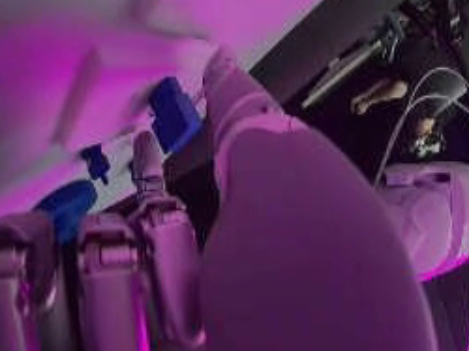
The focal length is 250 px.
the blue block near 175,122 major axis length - 2.9 cm
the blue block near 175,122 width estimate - 2.1 cm
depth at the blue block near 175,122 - 12.0 cm
